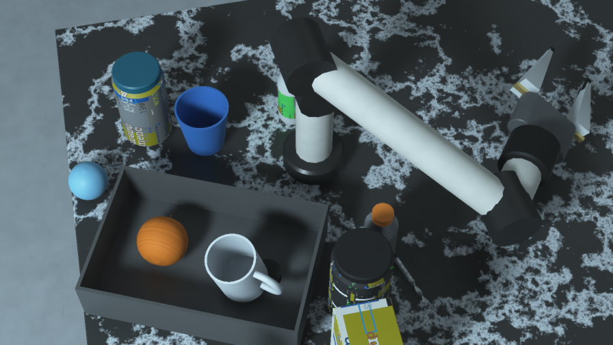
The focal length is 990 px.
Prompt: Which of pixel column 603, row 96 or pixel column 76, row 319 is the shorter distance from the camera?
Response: Pixel column 603, row 96

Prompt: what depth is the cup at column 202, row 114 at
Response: Around 1.52 m

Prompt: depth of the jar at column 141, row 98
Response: Around 1.41 m

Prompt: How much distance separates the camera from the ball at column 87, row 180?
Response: Around 1.42 m

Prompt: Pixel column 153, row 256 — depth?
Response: Around 1.36 m

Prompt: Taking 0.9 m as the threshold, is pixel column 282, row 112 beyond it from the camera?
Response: Yep

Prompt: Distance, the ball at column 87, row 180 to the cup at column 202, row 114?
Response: Around 0.21 m

